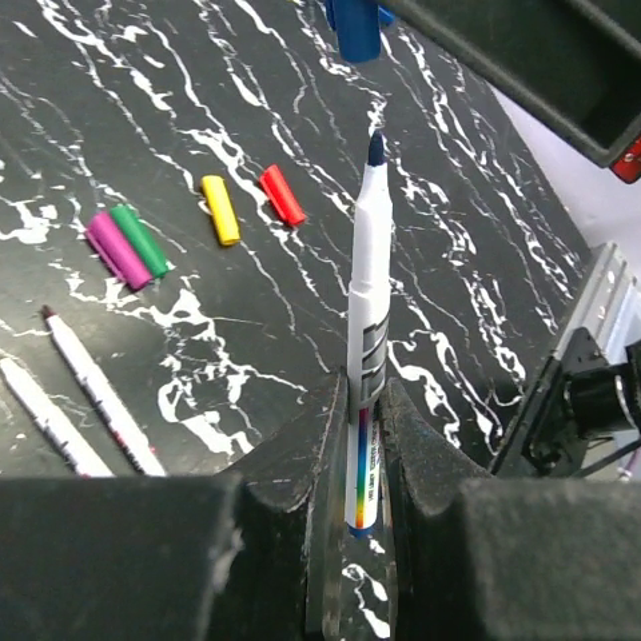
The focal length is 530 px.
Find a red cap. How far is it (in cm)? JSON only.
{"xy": [274, 183], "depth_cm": 35.0}
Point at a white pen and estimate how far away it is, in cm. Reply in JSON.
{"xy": [51, 419], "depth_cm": 22.8}
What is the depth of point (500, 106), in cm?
62.1
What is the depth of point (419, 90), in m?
0.52
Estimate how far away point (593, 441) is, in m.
0.52
